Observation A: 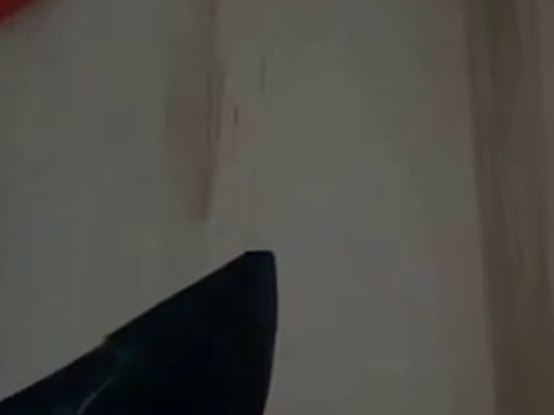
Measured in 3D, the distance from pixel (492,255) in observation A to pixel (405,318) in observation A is 45 millimeters.
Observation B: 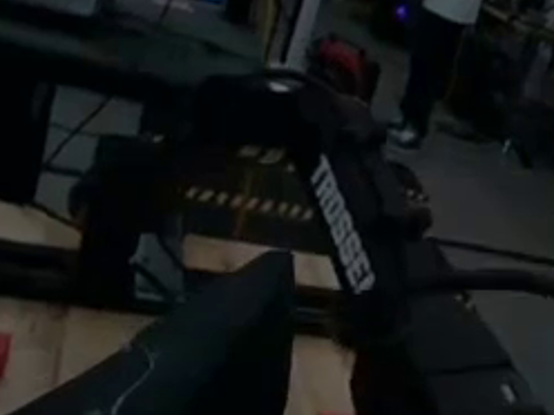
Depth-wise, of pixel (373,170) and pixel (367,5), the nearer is pixel (373,170).
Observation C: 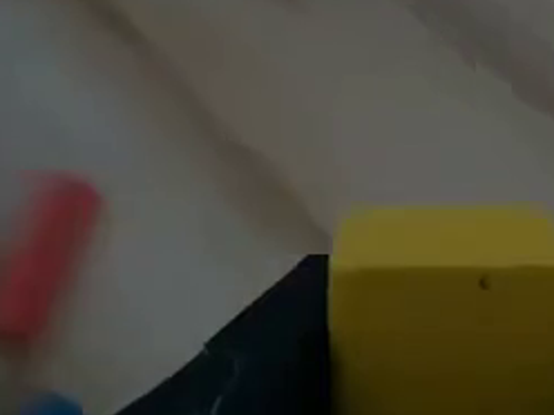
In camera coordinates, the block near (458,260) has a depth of 80 millimeters.
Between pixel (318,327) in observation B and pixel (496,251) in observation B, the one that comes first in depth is pixel (318,327) in observation B.
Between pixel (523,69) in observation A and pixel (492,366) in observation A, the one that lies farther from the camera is pixel (523,69) in observation A.
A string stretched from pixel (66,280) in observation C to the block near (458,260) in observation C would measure 283 millimeters.
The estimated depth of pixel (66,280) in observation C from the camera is 339 millimeters.
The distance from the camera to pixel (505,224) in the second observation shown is 3725 millimeters.
